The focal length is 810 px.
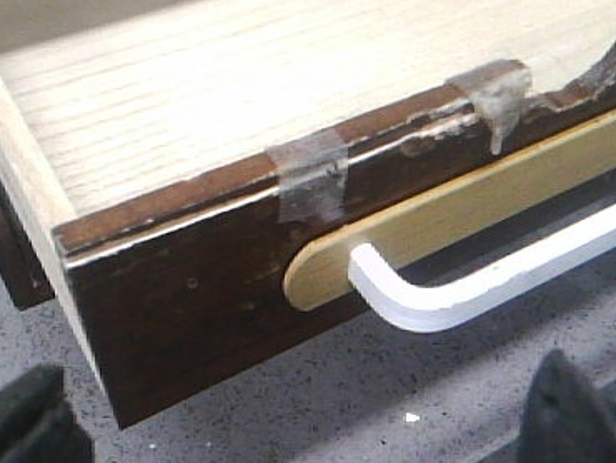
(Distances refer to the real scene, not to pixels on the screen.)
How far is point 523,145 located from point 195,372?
118mm

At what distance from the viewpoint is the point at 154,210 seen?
0.643 ft

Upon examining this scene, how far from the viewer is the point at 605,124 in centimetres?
25.5

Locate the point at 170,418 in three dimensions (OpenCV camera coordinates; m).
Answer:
(-0.061, 0.083, 0.363)

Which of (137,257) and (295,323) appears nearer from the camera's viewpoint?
(137,257)

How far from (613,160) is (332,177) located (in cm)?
11.2

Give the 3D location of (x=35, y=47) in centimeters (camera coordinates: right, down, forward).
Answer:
(-11.8, -8.0, 35.8)

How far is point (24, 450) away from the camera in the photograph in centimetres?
9.0

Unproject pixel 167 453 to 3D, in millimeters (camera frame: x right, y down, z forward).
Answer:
(-61, 96, 351)

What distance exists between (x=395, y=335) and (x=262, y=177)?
8.11 inches

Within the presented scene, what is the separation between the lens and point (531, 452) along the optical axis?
4.25 inches

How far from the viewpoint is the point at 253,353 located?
249 mm

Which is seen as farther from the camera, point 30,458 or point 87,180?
point 87,180

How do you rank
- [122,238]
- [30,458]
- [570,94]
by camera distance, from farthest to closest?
[570,94], [122,238], [30,458]

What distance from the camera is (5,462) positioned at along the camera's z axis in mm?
87

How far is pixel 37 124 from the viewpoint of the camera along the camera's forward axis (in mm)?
325

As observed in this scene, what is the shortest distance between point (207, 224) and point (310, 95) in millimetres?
144

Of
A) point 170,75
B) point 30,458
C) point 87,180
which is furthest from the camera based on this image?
point 170,75

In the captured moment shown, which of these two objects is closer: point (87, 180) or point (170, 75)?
point (87, 180)

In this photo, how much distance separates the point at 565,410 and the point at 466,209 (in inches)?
5.89

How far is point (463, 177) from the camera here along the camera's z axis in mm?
239

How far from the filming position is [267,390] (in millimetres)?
371

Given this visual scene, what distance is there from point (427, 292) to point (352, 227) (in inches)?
1.08
